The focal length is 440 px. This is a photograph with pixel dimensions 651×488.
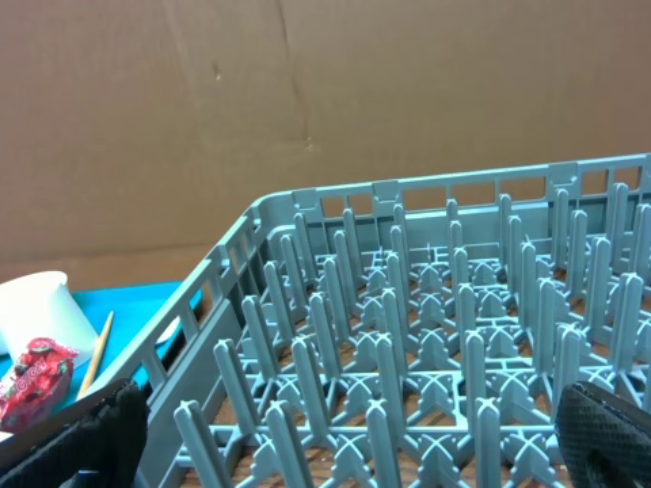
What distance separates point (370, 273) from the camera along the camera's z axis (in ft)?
1.58

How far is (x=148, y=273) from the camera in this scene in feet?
2.09

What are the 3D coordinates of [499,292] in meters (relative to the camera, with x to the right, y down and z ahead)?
(0.168, 0.046, 0.413)

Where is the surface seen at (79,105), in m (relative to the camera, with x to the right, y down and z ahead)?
(-0.340, -0.193, 0.626)

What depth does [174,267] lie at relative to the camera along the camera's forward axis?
635 millimetres

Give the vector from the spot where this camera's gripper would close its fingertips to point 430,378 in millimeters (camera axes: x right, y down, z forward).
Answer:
(69, 60, 210)

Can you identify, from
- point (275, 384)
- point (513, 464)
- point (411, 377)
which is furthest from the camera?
point (275, 384)

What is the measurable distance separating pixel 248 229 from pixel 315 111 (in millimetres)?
209

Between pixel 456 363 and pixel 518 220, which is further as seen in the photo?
pixel 518 220

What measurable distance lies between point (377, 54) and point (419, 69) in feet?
0.18

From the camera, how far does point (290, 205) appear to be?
19.50 inches

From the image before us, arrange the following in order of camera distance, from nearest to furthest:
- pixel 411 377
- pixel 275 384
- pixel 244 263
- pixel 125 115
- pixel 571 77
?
pixel 411 377, pixel 275 384, pixel 244 263, pixel 571 77, pixel 125 115

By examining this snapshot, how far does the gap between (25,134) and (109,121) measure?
0.461ft

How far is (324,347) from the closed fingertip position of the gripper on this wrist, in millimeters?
228

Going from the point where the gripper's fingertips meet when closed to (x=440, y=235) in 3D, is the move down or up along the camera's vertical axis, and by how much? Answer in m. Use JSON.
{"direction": "up", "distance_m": 0.044}

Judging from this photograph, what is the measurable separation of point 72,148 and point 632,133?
756 millimetres

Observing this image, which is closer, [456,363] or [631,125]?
[456,363]

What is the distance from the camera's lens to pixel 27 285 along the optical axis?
0.45 metres

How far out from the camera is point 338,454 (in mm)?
259

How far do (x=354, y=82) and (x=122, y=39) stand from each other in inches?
11.95

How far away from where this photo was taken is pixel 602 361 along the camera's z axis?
309 mm

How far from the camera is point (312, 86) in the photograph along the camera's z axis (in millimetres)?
556

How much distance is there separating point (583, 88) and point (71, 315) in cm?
61.1

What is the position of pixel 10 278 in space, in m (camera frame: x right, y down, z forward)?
(-0.497, 0.055, 0.721)

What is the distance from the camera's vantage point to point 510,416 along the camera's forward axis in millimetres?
283

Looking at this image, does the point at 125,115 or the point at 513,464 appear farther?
the point at 125,115

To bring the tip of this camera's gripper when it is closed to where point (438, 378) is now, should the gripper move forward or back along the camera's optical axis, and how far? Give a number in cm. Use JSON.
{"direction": "forward", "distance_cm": 21.3}
